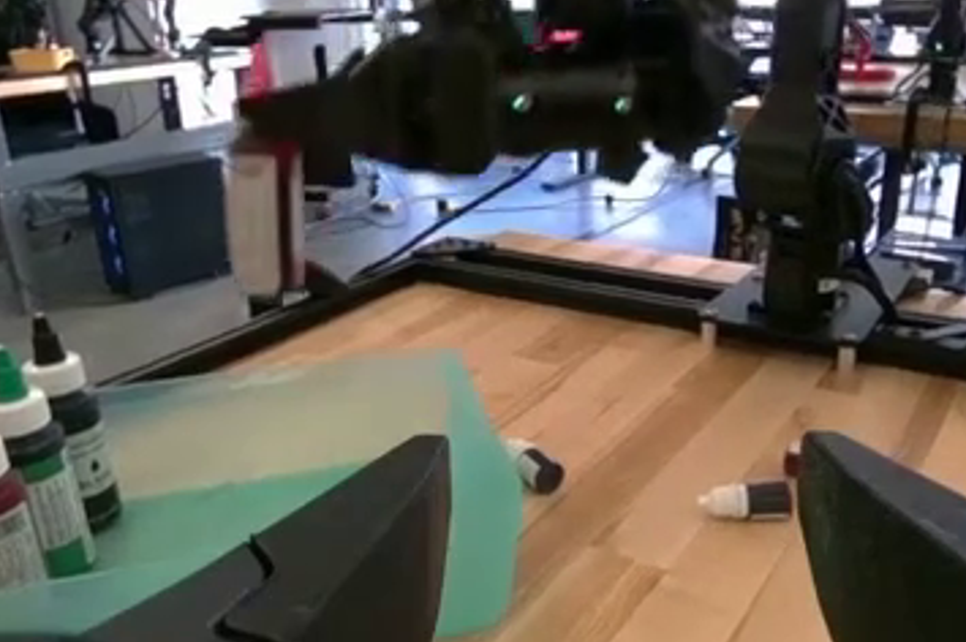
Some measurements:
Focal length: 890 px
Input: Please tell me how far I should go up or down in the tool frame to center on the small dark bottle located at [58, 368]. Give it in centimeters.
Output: down 11.6
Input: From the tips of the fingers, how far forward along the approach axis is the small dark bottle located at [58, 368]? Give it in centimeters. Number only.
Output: 30.8
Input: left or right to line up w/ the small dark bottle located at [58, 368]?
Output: left
